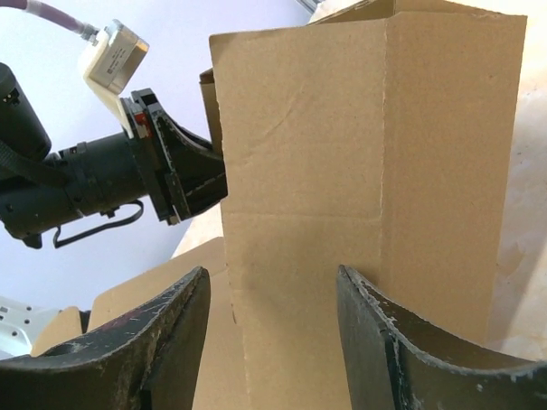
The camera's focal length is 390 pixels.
Operator: Tell me whether the plain brown corrugated cardboard box at (367, 101) sits left of the fingers.
A. No B. Yes
Robot: A
Operator: I need the approach-axis distance from the fingertips to the plain brown corrugated cardboard box at (367, 101). A rough figure will do.
Robot: 0.03 m.
